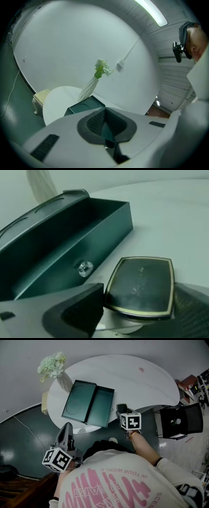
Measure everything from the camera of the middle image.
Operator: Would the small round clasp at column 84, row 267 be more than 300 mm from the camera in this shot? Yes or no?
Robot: No
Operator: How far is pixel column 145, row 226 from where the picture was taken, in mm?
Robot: 200 mm
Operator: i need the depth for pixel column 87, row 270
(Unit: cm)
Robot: 13.9 cm
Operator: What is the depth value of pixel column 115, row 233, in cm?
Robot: 17.5 cm
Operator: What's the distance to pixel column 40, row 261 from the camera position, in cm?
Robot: 22.5 cm
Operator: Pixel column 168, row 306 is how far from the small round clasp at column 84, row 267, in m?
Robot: 0.101 m
